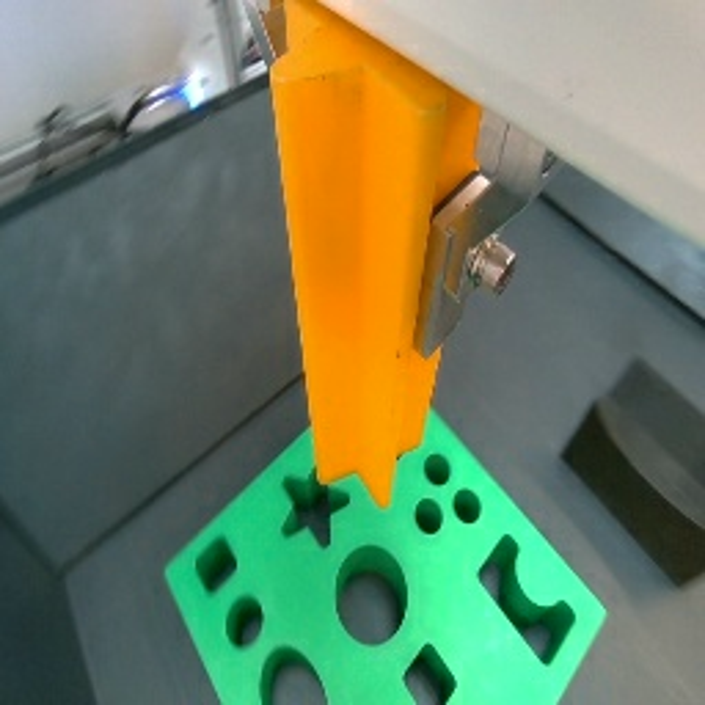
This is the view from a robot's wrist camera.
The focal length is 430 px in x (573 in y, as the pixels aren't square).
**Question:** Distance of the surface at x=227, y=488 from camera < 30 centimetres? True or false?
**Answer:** False

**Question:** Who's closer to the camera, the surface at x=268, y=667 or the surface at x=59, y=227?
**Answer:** The surface at x=268, y=667

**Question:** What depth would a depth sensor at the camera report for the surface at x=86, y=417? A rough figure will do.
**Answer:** 37 centimetres

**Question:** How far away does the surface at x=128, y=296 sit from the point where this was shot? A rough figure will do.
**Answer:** 38 centimetres

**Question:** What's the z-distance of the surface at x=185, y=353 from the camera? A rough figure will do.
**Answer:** 40 centimetres

